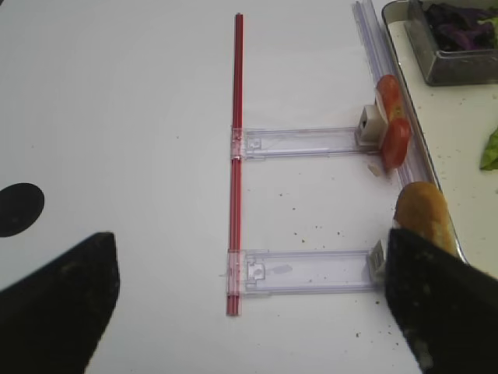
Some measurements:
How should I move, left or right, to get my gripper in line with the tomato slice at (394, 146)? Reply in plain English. I'd say right.
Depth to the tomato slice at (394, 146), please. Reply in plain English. Roughly 34.4 cm from the viewpoint.
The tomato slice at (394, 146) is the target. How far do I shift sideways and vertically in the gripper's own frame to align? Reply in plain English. Move 13.2 cm to the right and 3.6 cm down.
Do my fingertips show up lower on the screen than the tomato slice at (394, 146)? Yes.
